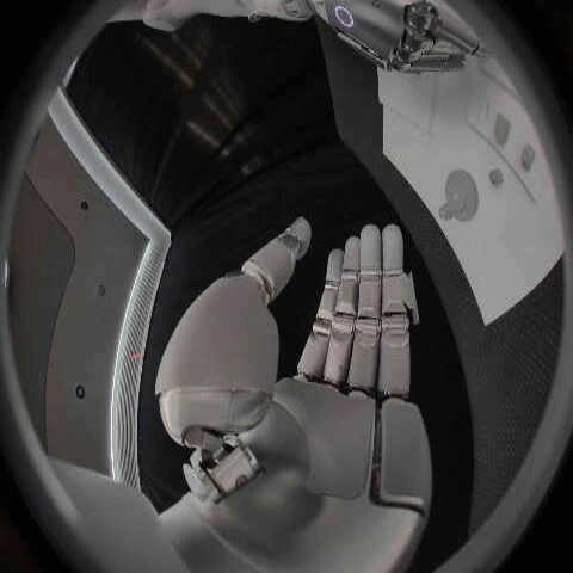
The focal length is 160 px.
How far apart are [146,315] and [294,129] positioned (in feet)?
6.604

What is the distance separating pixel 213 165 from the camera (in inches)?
49.42

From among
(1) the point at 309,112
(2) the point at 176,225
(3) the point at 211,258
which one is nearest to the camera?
(1) the point at 309,112

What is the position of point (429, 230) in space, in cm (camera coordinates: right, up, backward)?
(24.7, 8.0, -22.0)

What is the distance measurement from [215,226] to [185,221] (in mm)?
680

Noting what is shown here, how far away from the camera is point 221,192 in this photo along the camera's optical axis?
1480 mm

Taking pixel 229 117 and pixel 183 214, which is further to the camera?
pixel 183 214

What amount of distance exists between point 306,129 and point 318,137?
0.119 m

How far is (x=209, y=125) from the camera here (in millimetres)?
993

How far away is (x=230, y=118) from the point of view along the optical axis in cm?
93.6

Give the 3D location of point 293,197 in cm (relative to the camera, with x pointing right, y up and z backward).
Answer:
(3.0, 51.3, -110.8)

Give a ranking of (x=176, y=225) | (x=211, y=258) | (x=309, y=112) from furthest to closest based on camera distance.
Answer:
(x=176, y=225)
(x=211, y=258)
(x=309, y=112)

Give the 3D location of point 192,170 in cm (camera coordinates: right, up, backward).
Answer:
(-90.9, 89.1, -125.3)

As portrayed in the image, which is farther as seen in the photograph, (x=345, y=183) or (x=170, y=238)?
(x=170, y=238)

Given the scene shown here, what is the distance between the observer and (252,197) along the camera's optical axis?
1286 millimetres

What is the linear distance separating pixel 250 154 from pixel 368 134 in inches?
47.63

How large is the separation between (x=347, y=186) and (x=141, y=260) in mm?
2052

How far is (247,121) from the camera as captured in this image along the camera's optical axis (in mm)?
997

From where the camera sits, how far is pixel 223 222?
132.1cm

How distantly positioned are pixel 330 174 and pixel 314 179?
11.7cm

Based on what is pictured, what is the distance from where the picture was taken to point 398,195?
0.287m

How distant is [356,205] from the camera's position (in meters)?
0.893

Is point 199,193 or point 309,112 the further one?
point 199,193
